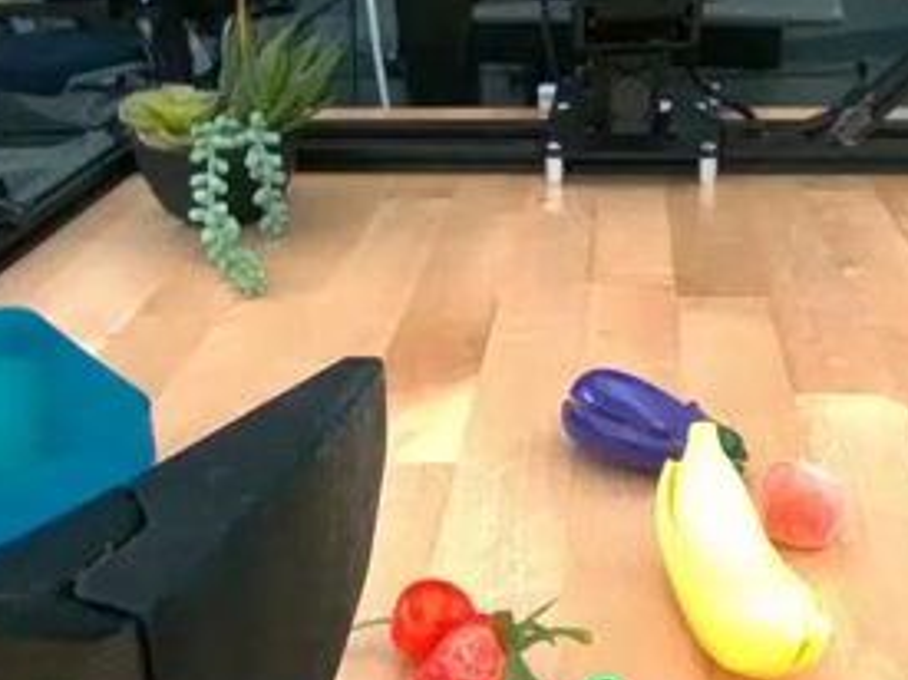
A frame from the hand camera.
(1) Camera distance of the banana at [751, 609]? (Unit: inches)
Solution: 11.6 in
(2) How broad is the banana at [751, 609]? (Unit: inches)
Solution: 1.2 in
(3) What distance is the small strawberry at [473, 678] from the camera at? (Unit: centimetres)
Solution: 28.4 cm
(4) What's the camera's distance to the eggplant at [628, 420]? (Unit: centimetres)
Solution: 40.5 cm
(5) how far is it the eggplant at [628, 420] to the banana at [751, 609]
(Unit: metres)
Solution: 0.117 m
